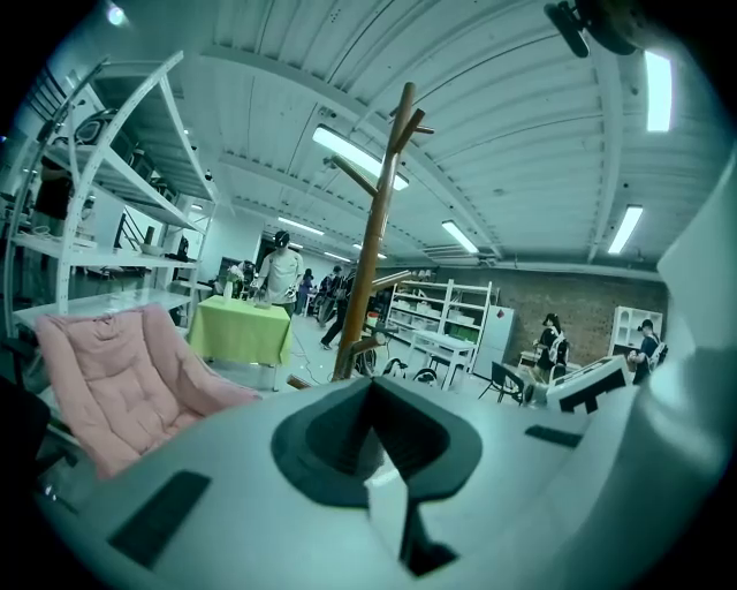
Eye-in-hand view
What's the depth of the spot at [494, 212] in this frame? The depth is 2262 millimetres.
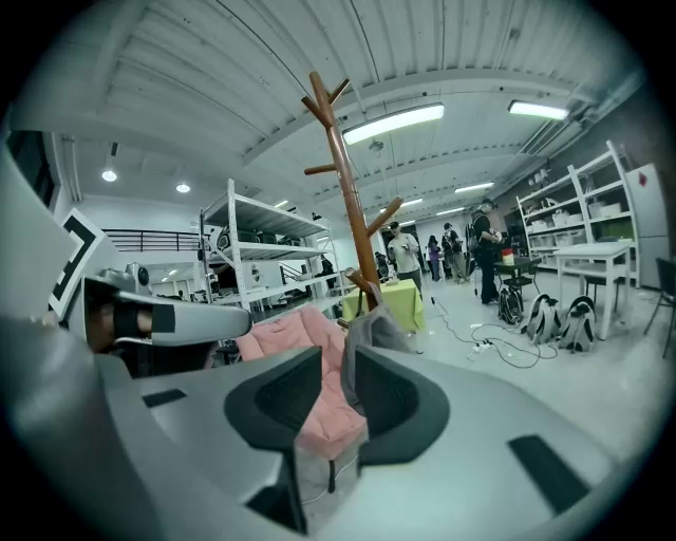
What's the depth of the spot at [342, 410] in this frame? The depth is 638 millimetres.
